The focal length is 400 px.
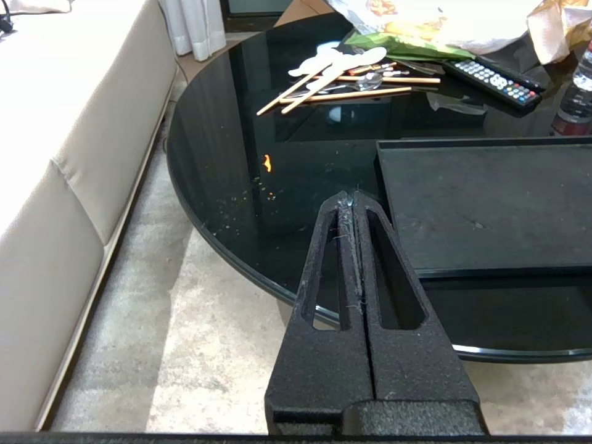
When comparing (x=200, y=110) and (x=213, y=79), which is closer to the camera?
(x=200, y=110)

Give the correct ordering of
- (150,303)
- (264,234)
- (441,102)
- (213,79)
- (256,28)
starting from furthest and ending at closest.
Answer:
(256,28)
(150,303)
(213,79)
(441,102)
(264,234)

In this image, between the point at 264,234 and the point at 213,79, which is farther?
the point at 213,79

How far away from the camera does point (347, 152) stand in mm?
615

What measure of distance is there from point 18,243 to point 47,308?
126 mm

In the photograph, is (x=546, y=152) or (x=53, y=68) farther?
(x=53, y=68)

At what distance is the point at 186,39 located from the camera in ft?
6.826

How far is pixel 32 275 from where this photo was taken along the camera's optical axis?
618 millimetres

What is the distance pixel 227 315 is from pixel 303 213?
48.0cm

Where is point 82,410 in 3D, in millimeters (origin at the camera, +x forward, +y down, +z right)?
(787, 363, -410)

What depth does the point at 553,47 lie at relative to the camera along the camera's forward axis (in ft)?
2.519

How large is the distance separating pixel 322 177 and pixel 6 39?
90.1 cm

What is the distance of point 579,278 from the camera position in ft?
1.420

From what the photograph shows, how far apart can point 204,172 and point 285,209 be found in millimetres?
142

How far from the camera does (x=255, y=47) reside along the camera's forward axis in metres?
0.891

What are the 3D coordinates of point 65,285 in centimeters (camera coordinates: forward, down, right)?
(71.0, 10.9, -39.5)

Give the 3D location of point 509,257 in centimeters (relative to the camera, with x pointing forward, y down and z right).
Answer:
(45.2, 4.1, 24.8)

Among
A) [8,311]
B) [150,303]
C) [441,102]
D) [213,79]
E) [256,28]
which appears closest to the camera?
[8,311]

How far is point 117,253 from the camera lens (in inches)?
41.51

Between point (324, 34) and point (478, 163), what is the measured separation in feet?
1.772

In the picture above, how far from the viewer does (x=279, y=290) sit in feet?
1.447

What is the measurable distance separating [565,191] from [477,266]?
0.200 m

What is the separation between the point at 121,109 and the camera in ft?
3.150
